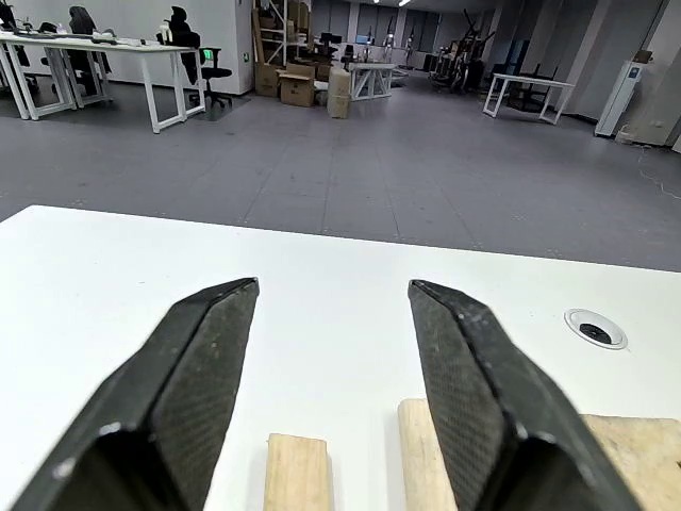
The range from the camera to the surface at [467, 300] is 7.5 cm.
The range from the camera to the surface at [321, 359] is 26.7 cm.
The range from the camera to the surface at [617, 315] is 35.5 cm.
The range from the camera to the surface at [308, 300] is 32.4 cm.
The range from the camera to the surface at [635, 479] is 18.9 cm.
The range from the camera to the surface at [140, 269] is 33.5 cm.
